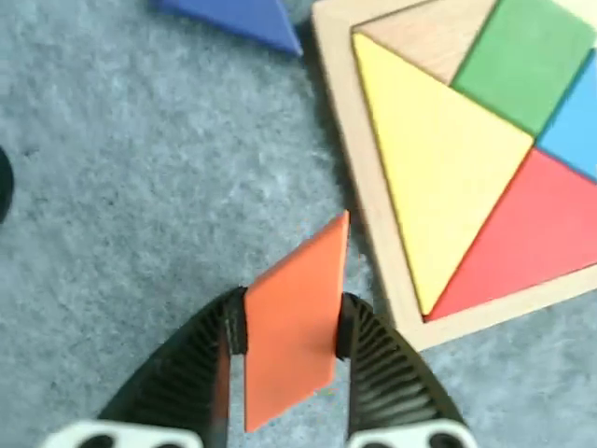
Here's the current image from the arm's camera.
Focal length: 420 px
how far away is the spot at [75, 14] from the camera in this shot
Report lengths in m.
0.126m
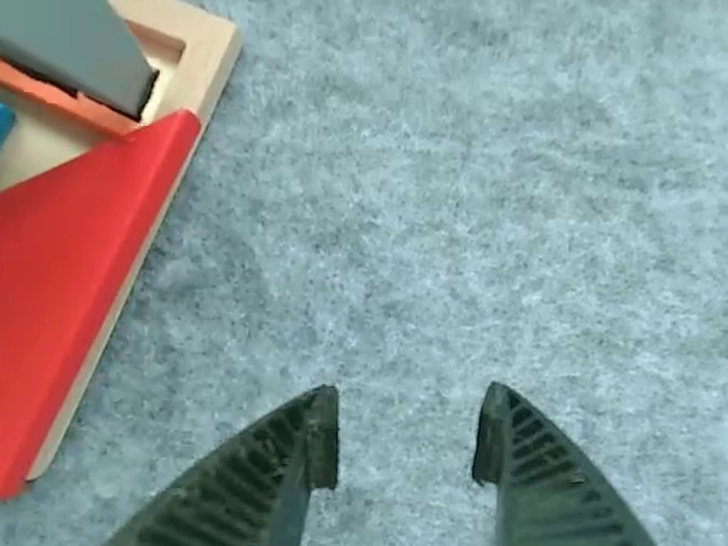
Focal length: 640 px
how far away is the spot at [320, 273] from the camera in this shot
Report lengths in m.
0.160m
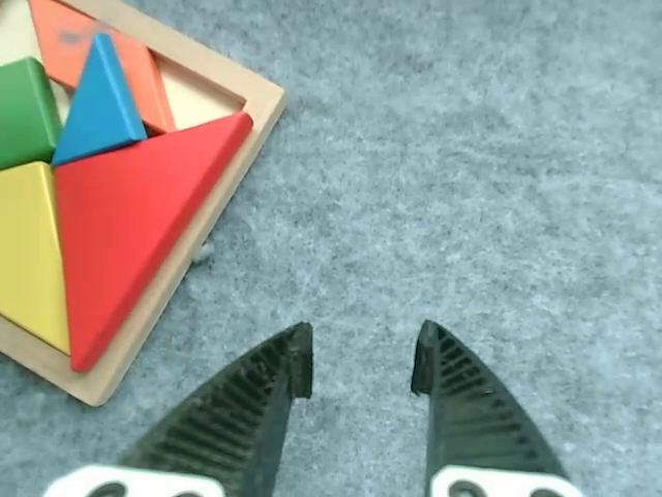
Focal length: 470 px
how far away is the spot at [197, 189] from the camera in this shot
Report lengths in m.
0.148m
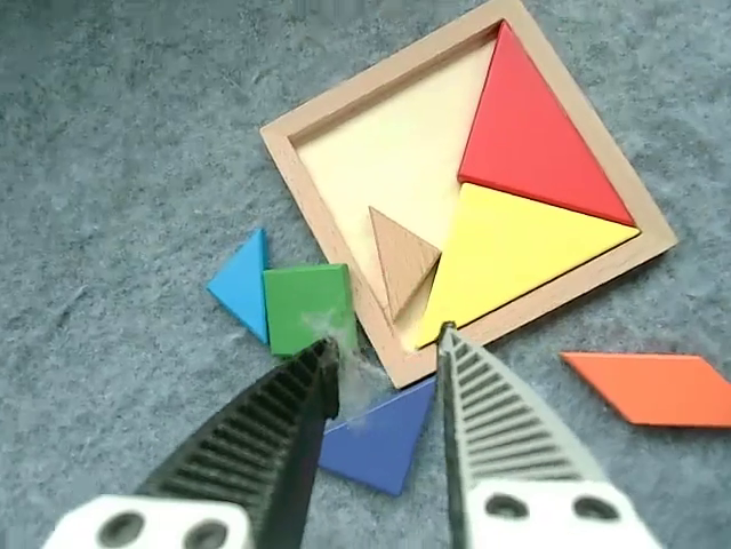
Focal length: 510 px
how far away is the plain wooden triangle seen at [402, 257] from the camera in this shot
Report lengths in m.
0.202m
